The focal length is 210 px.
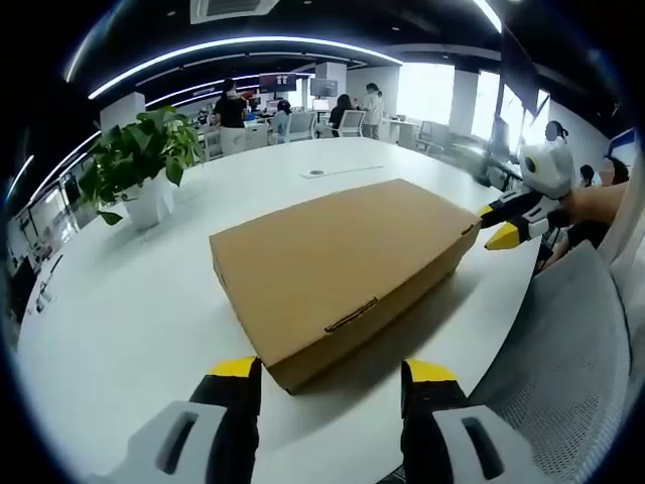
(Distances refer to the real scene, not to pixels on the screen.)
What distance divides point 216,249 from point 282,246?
0.235 feet

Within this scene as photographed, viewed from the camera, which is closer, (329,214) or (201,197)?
(329,214)

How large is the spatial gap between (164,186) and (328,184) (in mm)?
434

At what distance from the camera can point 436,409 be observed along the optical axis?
0.061 metres

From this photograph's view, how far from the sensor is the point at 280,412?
155 millimetres

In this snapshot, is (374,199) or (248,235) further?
(374,199)

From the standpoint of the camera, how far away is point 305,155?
763 mm

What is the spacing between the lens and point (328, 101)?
9.610 ft

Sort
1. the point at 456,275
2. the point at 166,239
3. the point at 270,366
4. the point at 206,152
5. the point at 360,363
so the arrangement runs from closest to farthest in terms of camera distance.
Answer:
1. the point at 270,366
2. the point at 360,363
3. the point at 456,275
4. the point at 166,239
5. the point at 206,152

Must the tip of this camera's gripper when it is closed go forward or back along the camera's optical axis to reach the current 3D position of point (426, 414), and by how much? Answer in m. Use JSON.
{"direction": "back", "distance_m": 0.065}

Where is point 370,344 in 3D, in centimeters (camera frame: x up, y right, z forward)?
(-8.5, 4.0, 21.2)

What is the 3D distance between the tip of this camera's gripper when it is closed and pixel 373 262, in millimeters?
66

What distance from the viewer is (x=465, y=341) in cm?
20.7

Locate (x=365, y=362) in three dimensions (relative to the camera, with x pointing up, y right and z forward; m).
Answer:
(-0.100, 0.033, 0.197)

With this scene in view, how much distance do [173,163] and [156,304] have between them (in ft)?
0.957

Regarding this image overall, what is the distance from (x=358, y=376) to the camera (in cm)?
18.6

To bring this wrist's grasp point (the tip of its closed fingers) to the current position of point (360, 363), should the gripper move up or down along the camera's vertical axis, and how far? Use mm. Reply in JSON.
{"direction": "down", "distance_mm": 50}

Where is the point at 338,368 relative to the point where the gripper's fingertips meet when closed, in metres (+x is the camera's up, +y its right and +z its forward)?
(-0.053, 0.008, 0.067)

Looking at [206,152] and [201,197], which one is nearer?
[201,197]

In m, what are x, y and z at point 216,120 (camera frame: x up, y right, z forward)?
(1.765, -1.437, 1.886)

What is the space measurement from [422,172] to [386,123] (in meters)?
3.638

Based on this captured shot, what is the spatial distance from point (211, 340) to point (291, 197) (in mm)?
358

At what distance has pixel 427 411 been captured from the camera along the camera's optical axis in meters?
0.062

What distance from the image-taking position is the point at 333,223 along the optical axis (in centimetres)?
18.7

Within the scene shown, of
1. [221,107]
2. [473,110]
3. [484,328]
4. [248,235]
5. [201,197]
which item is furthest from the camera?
[473,110]

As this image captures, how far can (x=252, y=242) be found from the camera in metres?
0.168

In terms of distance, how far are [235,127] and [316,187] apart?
241.0cm
